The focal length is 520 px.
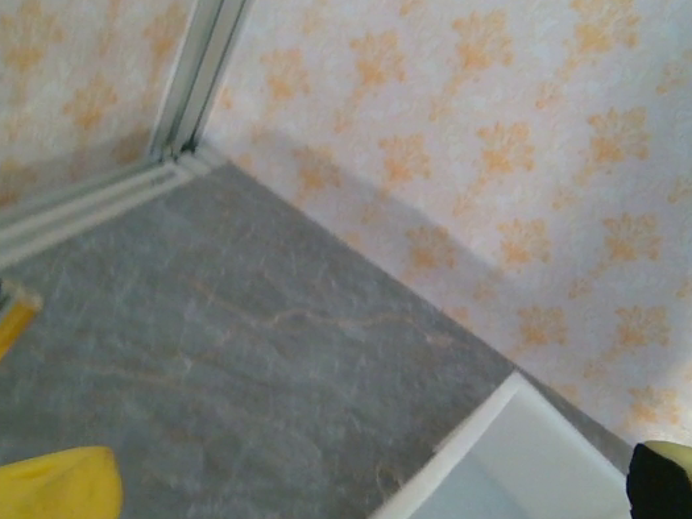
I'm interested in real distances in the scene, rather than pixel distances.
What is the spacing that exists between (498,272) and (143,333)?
34.0 cm

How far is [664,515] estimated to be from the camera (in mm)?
79

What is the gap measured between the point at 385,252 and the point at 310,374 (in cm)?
20.8

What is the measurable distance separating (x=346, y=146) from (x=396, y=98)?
0.07 meters

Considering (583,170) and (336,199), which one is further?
(336,199)

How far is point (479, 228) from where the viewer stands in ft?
1.67

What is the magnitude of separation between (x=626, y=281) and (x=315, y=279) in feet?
0.96

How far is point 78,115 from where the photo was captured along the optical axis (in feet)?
1.41

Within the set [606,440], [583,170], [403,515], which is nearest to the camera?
[403,515]

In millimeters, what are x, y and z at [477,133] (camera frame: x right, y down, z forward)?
(121, -115, 474)

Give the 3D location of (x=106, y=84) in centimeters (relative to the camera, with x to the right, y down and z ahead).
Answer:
(-19.7, -14.3, 43.6)

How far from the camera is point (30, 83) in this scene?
0.37m

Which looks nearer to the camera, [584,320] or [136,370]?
[136,370]

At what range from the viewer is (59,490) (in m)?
0.08

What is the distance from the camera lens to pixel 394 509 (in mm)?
251

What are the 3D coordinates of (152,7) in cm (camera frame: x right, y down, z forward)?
(-15.5, -20.2, 42.5)

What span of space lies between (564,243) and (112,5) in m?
0.42

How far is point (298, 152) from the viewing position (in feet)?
1.77

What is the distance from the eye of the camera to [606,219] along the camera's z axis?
46.4 cm

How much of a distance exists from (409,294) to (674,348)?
0.26 meters

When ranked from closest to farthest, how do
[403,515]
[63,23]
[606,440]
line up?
[403,515] → [63,23] → [606,440]

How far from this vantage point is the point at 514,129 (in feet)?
1.51

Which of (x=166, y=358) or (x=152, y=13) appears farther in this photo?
(x=152, y=13)
